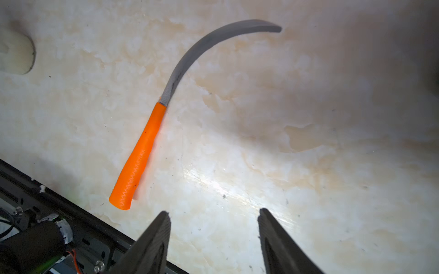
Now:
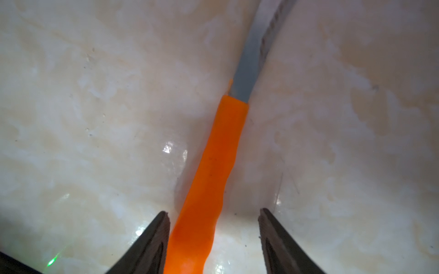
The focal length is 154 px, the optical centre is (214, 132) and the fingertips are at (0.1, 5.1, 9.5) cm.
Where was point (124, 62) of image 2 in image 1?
[119, 94]
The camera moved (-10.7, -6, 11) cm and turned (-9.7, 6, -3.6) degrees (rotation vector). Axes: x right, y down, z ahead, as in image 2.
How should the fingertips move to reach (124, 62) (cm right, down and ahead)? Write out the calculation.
Same point in image 1: (119, 94)
Lens distortion: small
Without the rotation = (119, 94) rotated by (9.7, -6, 3.6) degrees = (92, 53)
Parallax in x = 92 - 124 = -32 px
Pixels from centre = 92 - 214 = -122 px
Depth = (focal length * move right - pixels from centre * move ahead) / parallax = (154 * (-10.7) - (-122) * 11) / (-32) = (-1647.8 - (-1342)) / (-32) = -305.8 / (-32) = 9.6 cm
Right of the camera ~ -5.6 cm
Down from the camera ~ -4.2 cm
From the fingertips = (right, down, depth) - fingertips = (-5.6, -4.2, 9.6) - (0.1, 5.1, 9.5) = (-5.7, -9.3, 0.1) cm
Would the fingertips close on that exact spot? no
